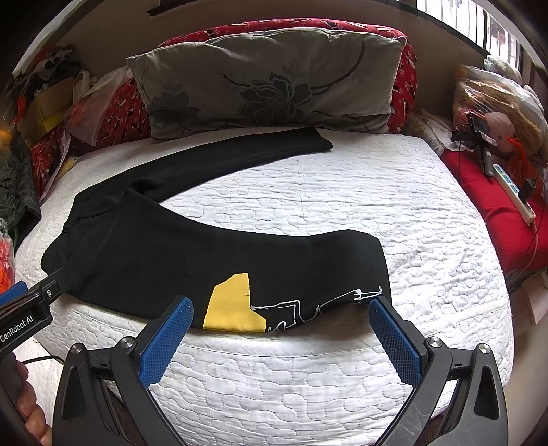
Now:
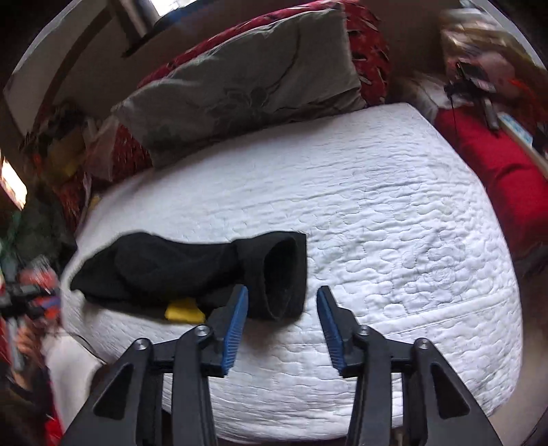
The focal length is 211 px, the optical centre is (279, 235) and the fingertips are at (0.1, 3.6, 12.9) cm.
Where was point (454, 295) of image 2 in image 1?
[480, 299]
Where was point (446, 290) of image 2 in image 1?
[475, 295]
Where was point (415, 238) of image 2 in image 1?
[452, 253]
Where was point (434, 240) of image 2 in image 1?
[464, 257]
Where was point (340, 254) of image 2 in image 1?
[405, 260]
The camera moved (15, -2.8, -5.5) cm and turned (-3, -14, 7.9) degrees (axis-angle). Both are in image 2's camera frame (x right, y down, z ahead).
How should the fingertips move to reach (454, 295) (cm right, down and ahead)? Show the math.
Same point in image 1: (480, 299)
Lens distortion: too large to triangulate
Estimated depth ≈ 17.4 cm
Right of the camera ≈ 20.4 cm
Down from the camera ≈ 7.0 cm
Offset = (right, down, depth) - fingertips = (20.4, 7.0, 17.4) - (0.1, 3.6, 12.9) = (20.3, 3.4, 4.5) cm
Between the fingers? no
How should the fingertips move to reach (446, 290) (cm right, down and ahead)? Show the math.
Same point in image 1: (475, 295)
Lens distortion: too large to triangulate
Estimated depth ≈ 18.1 cm
Right of the camera ≈ 19.4 cm
Down from the camera ≈ 6.3 cm
Offset = (right, down, depth) - fingertips = (19.4, 6.3, 18.1) - (0.1, 3.6, 12.9) = (19.3, 2.7, 5.2) cm
Between the fingers? no
